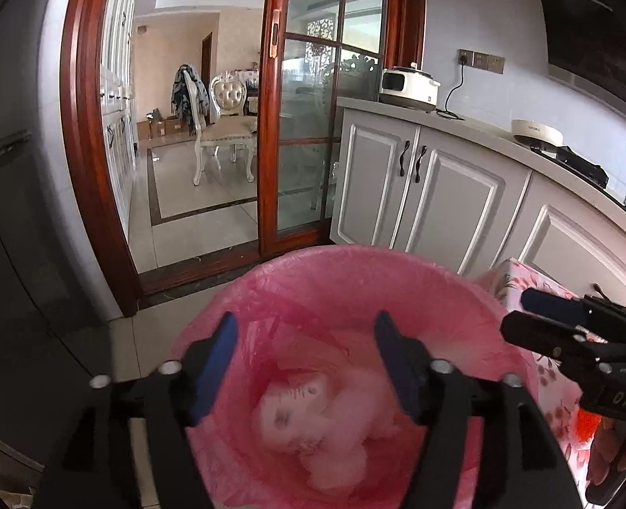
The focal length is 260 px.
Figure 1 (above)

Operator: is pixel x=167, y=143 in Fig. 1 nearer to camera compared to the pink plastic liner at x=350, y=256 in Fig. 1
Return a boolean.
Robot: False
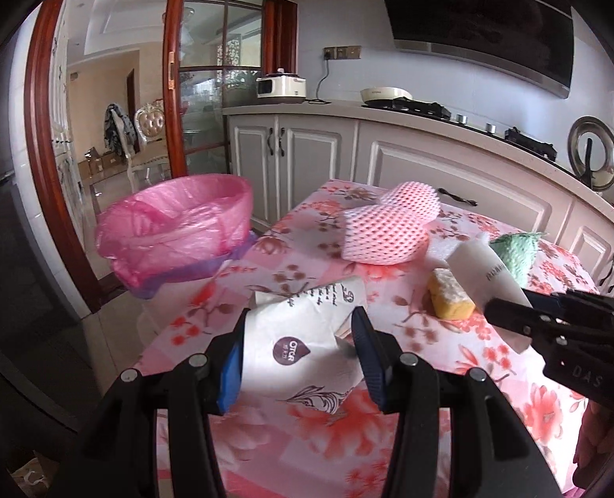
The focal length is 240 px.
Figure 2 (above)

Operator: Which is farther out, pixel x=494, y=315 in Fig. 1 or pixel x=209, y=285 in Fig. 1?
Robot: Pixel x=209, y=285 in Fig. 1.
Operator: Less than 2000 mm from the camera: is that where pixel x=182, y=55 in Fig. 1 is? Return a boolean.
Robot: False
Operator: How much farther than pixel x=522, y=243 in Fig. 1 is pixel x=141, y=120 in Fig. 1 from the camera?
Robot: Approx. 3167 mm.
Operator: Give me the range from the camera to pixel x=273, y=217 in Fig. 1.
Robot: Approx. 1222 mm.
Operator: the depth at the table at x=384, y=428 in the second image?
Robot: Approx. 147 mm.
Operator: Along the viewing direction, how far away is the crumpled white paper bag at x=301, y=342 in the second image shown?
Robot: Approx. 97 mm.
